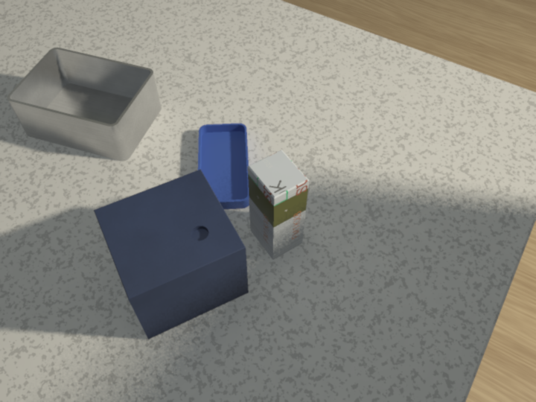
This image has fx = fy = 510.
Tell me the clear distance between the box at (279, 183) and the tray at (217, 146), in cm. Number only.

1.9

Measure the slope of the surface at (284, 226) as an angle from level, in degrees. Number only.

90

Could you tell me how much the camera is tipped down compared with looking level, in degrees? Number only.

54

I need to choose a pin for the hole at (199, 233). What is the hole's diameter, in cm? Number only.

1.1

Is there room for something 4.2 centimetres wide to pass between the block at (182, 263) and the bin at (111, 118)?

yes

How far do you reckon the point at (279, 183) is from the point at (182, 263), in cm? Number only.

7.4

